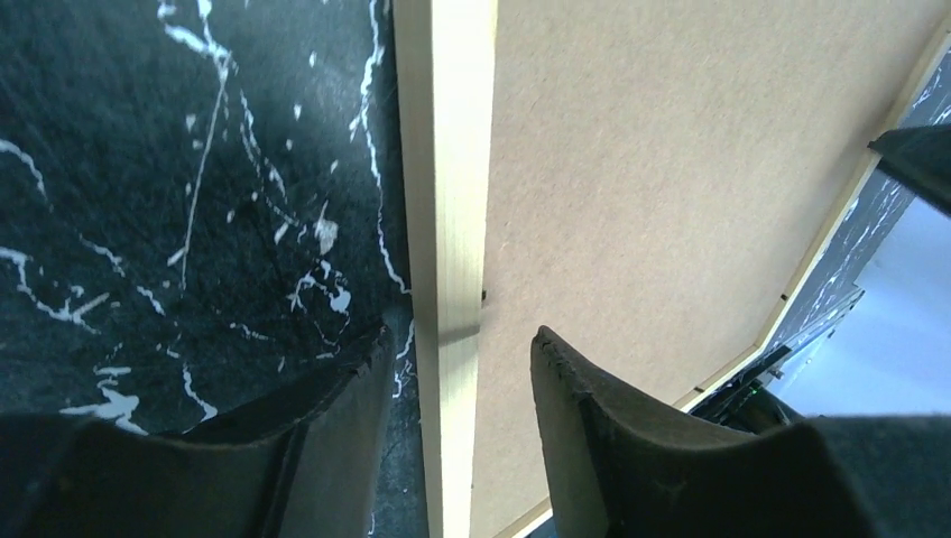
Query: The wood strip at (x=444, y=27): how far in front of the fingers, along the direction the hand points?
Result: 1.5 centimetres
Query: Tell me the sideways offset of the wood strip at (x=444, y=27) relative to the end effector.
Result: Left 0.2 centimetres
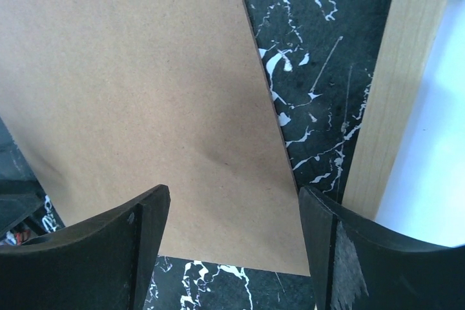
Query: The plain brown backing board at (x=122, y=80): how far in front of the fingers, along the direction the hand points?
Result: 7.2 centimetres
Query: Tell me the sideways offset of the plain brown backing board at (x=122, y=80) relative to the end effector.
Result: Left 7.2 centimetres
